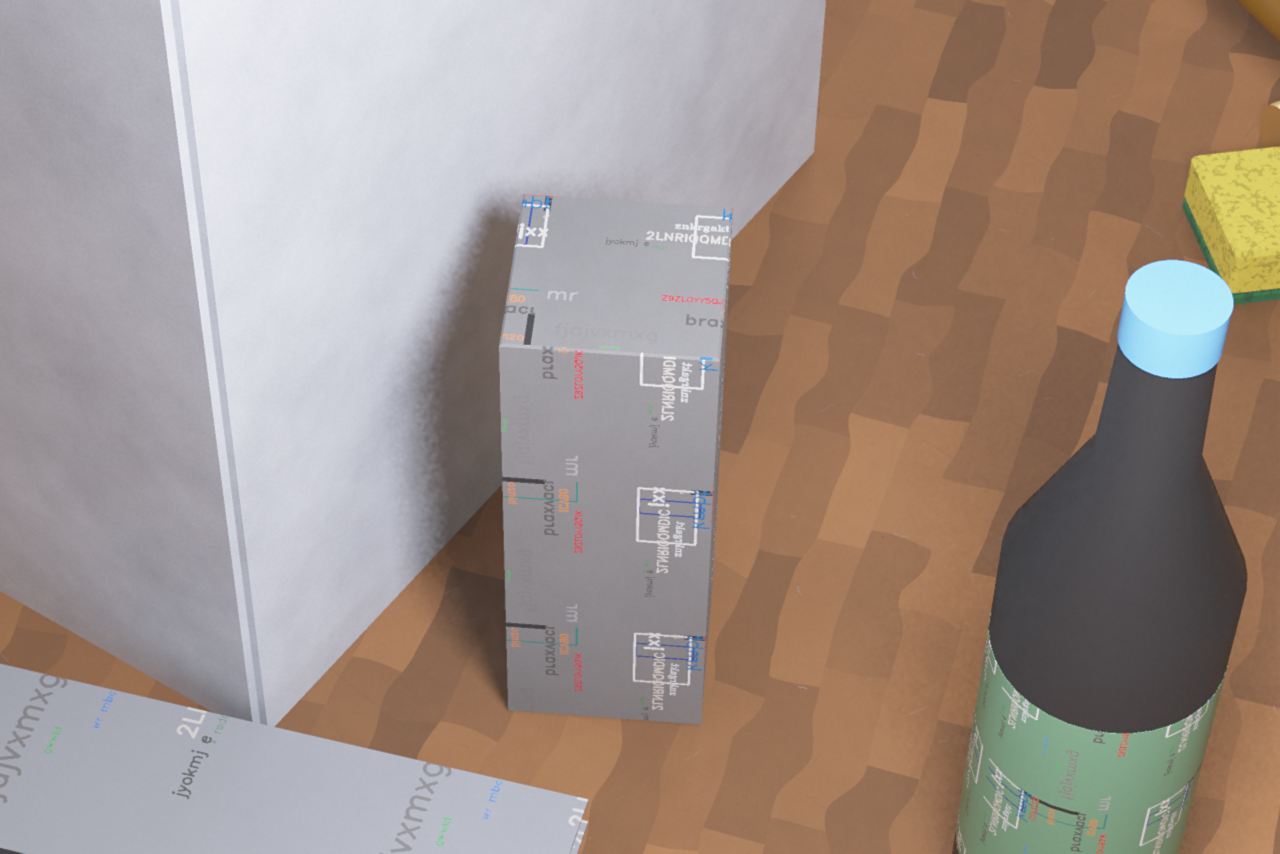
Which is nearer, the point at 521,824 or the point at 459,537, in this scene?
the point at 521,824

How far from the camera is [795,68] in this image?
1.27 m

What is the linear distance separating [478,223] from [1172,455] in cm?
31.1

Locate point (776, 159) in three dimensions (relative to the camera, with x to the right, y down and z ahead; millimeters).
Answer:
(59, -116, 1291)

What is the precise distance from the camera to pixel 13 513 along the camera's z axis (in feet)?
3.60

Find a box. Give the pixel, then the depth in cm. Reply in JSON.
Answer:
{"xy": [612, 454], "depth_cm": 100.1}

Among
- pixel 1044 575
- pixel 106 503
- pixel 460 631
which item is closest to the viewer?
pixel 1044 575

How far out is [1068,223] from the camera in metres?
1.30

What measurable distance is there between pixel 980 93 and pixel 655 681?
392 millimetres

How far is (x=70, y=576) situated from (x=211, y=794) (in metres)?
0.10

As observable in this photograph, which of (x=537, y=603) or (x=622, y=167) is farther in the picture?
(x=622, y=167)

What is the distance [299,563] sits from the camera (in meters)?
1.06

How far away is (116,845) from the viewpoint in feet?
3.44

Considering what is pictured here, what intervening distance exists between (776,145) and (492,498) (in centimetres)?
21.7

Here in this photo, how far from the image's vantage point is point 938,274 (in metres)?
1.27

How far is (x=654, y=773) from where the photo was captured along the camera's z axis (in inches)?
42.91

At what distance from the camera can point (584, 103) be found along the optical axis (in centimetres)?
110.5

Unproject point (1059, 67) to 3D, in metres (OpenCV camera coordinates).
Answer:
(0.193, -0.166, 1.369)
